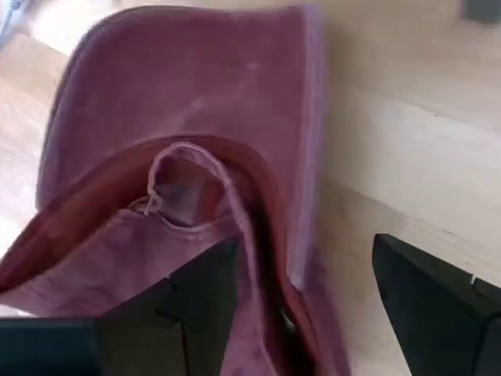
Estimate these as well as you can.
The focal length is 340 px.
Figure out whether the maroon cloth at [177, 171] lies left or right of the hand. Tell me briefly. Confirmed: left.
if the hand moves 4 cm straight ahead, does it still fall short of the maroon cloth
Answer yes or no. Yes
